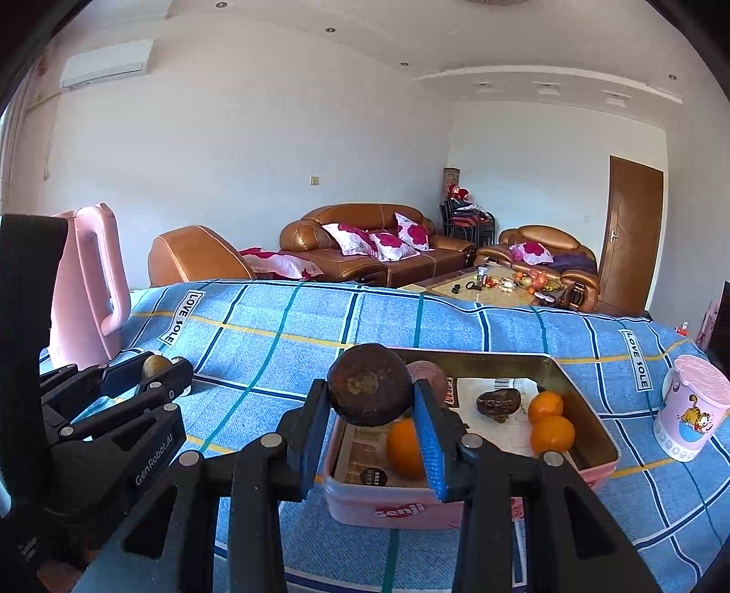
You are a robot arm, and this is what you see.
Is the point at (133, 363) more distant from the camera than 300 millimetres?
no
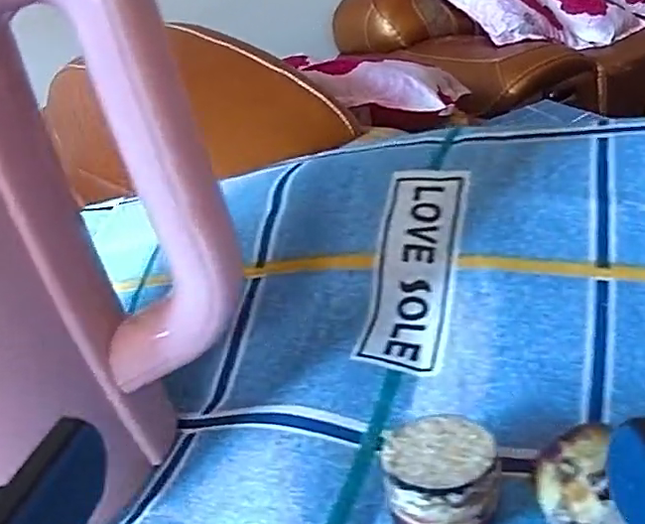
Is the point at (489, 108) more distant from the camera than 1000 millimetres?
yes
